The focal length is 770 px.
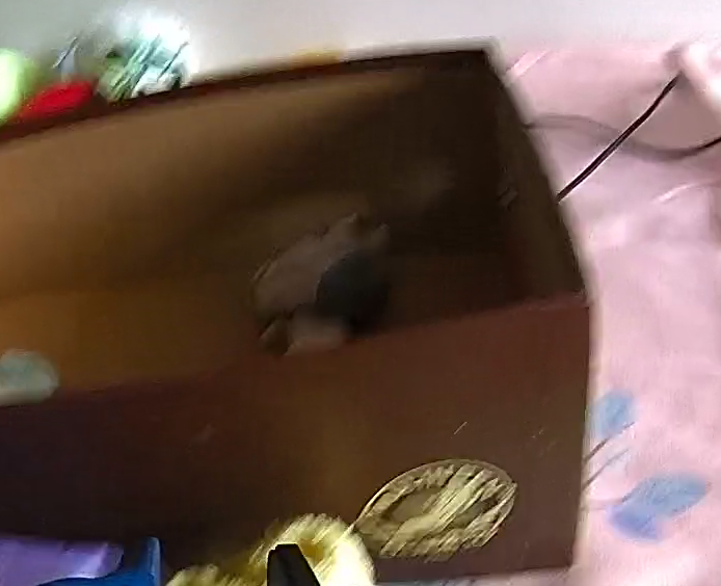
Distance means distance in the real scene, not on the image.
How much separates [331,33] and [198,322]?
358mm

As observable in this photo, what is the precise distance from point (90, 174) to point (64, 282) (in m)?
0.07

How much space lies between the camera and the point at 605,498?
26.4cm

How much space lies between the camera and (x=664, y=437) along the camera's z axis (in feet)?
0.93

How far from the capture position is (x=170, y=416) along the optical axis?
183mm

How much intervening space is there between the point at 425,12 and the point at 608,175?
0.26 metres

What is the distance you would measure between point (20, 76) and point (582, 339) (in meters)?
0.62

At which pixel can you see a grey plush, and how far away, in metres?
[323,294], 0.322 metres

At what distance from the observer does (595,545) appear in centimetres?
24.8

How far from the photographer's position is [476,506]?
0.21 meters

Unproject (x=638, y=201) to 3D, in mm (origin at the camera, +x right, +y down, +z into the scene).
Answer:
(159, -54, 420)

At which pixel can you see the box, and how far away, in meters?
(183, 440), 0.188 meters

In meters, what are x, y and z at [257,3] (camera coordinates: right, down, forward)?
(-0.081, -0.250, 0.630)

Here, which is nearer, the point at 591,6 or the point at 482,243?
the point at 482,243

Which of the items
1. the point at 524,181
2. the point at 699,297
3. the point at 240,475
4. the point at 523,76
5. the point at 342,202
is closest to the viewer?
the point at 240,475

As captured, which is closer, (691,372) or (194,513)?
(194,513)

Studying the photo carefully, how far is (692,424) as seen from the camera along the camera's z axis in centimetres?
28.5

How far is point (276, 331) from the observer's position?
1.112 feet

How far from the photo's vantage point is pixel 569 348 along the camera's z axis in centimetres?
18.4
